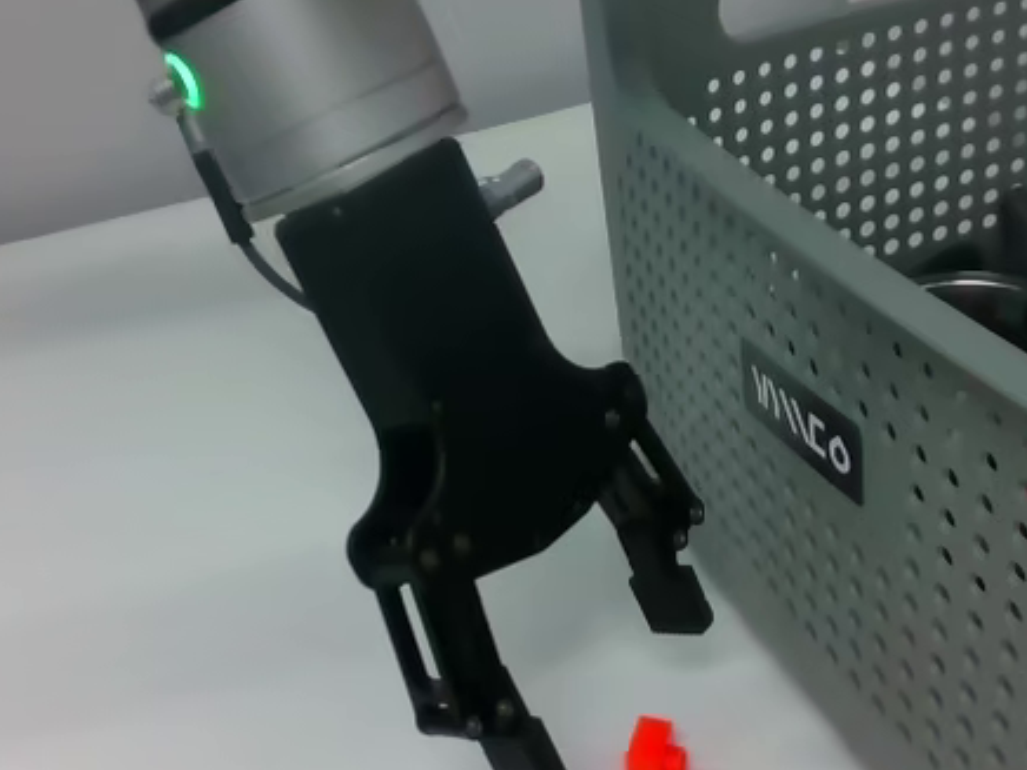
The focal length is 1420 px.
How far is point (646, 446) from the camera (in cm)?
37.2
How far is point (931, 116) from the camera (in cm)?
53.2
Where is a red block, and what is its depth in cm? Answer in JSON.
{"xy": [658, 761], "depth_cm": 38.2}
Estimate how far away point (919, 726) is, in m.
0.34
